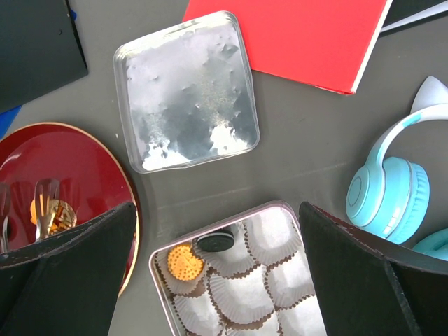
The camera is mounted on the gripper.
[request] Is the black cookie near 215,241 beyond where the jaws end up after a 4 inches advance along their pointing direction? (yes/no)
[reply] No.
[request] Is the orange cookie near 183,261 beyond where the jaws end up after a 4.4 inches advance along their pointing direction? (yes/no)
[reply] No.
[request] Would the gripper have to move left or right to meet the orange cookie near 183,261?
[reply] Left.
